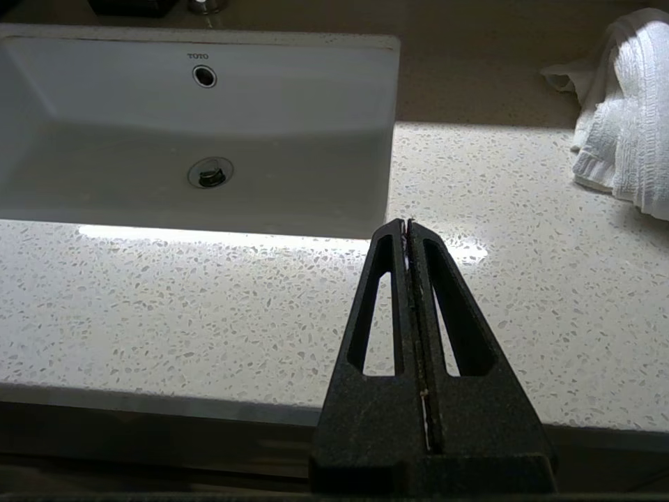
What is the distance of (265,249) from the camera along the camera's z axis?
0.29 meters

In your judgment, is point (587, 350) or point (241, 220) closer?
point (587, 350)

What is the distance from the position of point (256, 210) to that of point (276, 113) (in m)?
0.14

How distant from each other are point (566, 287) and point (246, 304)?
183 mm

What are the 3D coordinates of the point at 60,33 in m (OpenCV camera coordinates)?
(-0.316, -0.252, 0.545)

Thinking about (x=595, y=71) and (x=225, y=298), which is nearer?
(x=225, y=298)

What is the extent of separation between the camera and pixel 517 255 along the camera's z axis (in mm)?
263

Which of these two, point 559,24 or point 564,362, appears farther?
point 559,24

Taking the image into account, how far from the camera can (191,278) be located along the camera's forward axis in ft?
0.93

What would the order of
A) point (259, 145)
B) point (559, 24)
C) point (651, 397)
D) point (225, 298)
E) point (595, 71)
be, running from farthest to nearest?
point (259, 145) → point (559, 24) → point (595, 71) → point (225, 298) → point (651, 397)

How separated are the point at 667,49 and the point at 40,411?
1.383 ft

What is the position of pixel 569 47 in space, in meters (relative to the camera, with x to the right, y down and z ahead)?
(0.224, -0.193, 0.407)

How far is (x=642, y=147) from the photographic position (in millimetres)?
235

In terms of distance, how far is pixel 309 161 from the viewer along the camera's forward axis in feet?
1.81

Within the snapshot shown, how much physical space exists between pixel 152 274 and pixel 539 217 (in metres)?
0.25

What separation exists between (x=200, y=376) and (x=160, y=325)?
44mm

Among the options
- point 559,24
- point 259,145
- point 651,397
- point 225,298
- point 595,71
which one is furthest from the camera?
point 259,145

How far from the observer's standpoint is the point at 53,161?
0.60m

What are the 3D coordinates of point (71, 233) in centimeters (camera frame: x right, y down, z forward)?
(-18.0, -1.2, 32.3)

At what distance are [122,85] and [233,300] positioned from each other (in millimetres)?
442

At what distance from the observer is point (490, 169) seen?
1.025ft

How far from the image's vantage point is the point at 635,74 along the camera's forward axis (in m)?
0.26

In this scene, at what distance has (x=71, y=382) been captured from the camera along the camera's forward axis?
0.796 feet
